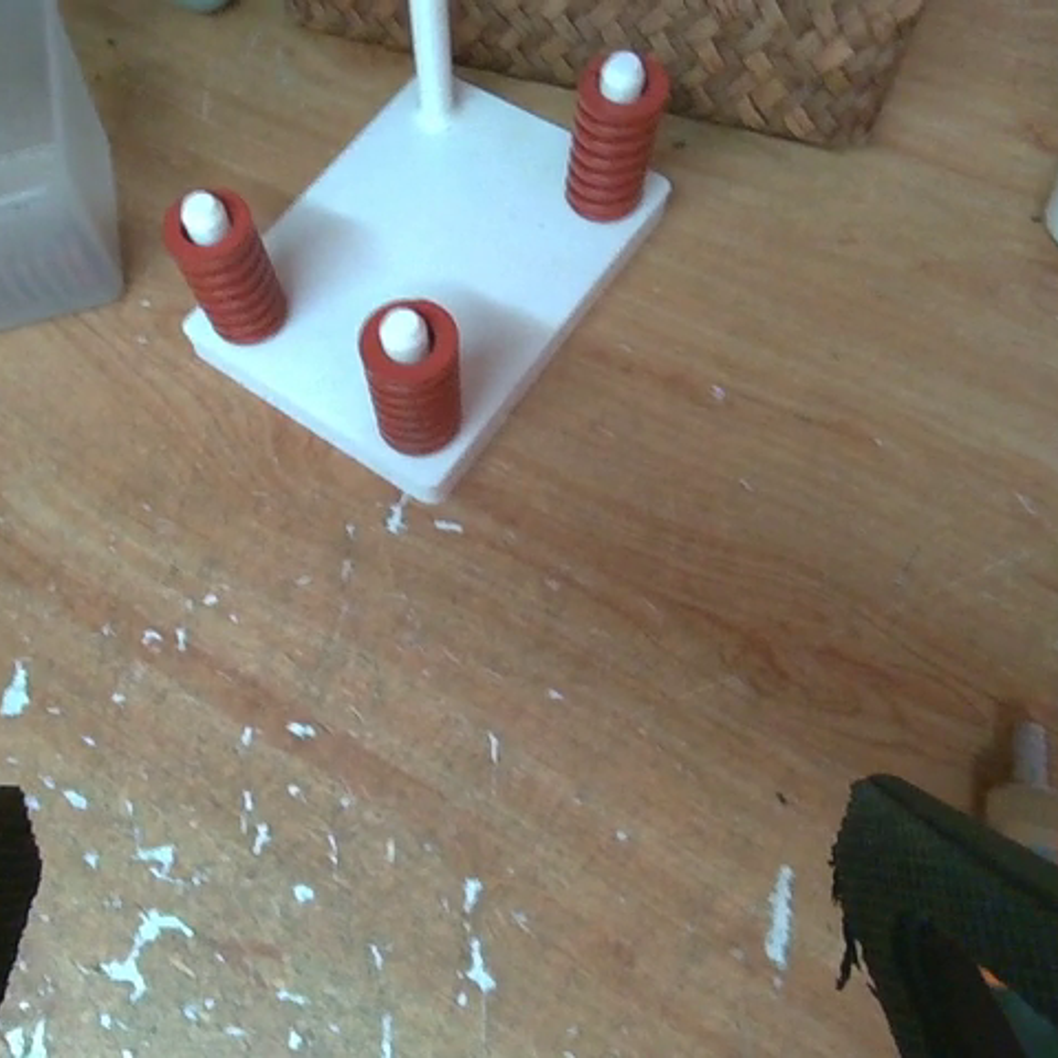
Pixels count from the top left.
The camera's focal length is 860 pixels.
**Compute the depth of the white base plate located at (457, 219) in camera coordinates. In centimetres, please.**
About 33.3 centimetres

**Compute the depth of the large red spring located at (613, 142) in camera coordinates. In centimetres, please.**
About 29.1 centimetres

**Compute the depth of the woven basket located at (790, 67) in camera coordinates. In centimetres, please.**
About 30.9 centimetres

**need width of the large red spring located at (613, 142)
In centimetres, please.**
About 2.7 centimetres

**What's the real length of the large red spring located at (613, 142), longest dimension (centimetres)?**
About 5.9 centimetres

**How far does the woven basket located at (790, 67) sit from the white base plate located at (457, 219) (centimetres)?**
About 13.2 centimetres

